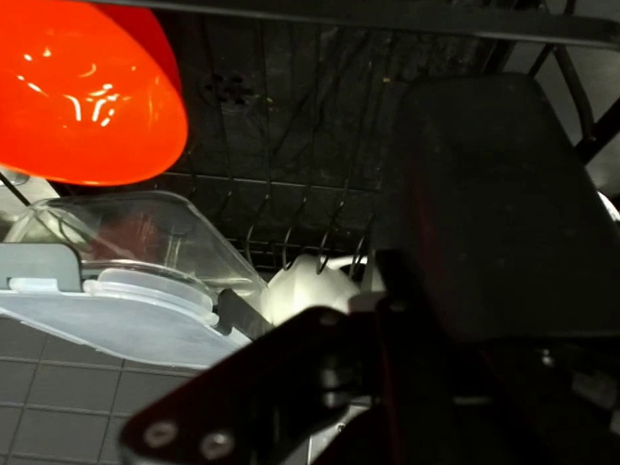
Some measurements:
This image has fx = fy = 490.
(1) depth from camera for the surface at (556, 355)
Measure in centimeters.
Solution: 11.0 cm.
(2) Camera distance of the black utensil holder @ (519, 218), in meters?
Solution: 0.122 m.
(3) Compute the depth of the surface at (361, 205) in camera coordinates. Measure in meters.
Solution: 0.372 m.
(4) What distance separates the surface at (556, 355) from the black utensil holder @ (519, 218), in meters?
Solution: 0.034 m.
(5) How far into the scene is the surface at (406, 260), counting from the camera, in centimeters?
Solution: 14.3 cm.
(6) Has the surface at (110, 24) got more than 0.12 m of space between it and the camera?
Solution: Yes.
